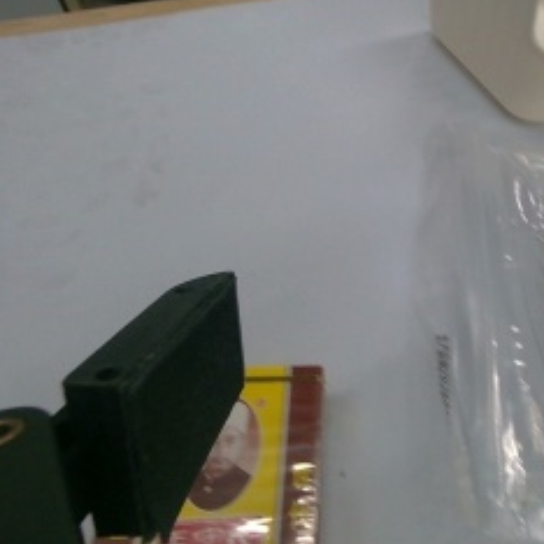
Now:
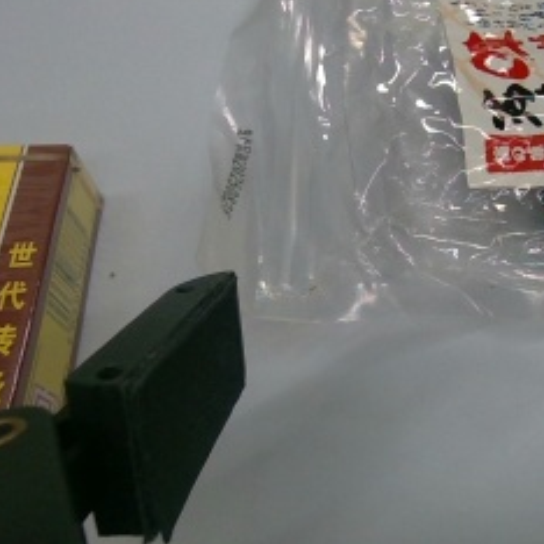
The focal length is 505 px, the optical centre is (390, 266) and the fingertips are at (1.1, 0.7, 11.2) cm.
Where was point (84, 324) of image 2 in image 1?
[325, 524]
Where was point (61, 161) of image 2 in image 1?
[316, 380]
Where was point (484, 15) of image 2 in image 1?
out of view
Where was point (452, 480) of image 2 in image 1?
out of view
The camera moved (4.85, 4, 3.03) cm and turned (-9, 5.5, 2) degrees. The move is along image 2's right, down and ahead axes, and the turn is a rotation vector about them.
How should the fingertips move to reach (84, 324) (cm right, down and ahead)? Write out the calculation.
Same point in image 1: (325, 524)
Lens distortion: small
Corrected for the turn = (325, 524) rotated by (9, -5.5, -2) degrees = (288, 437)
Parallax in x = 288 − 84 = 204 px
Pixels from centre = 288 − 390 = -102 px
Depth = (focal length × move right − pixels from centre × move ahead) ÷ parallax = (505 × 4.85 − (-102) × 3.03) ÷ 204 = (2449.25 − (-309.06)) ÷ 204 = 2758.31 ÷ 204 = 13.5 cm
Right of the camera = (x − centre x) × depth ÷ focal length = (84 − 390) × 13.5 ÷ 505 = -8.2 cm
Down from the camera = (y − centre y) × depth ÷ focal length = (324 − 266) × 13.5 ÷ 505 = 1.6 cm
From the fingertips = (right, down, depth) − fingertips = (-8.2, 1.6, 13.5) − (1.1, 0.7, 11.2) = (-9.3, 0.9, 2.3) cm
Would the fingertips close on that exact spot? no
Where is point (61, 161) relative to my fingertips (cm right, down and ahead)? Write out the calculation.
Same point in image 1: (316, 380)
Lens distortion: small
Corrected for the turn = (316, 380) rotated by (9, -5.5, -2) degrees = (271, 303)
Parallax in x = 271 − 61 = 210 px
Pixels from centre = 271 − 390 = -119 px
Depth = (focal length × move right − pixels from centre × move ahead) ÷ parallax = (505 × 4.85 − (-119) × 3.03) ÷ 210 = (2449.25 − (-360.57)) ÷ 210 = 2809.82 ÷ 210 = 13.4 cm
Right of the camera = (x − centre x) × depth ÷ focal length = (61 − 390) × 13.4 ÷ 505 = -8.7 cm
Down from the camera = (y − centre y) × depth ÷ focal length = (161 − 266) × 13.4 ÷ 505 = -2.8 cm
From the fingertips = (right, down, depth) − fingertips = (-8.7, -2.8, 13.4) − (1.1, 0.7, 11.2) = (-9.8, -3.5, 2.2) cm
Would the fingertips close on that exact spot? no
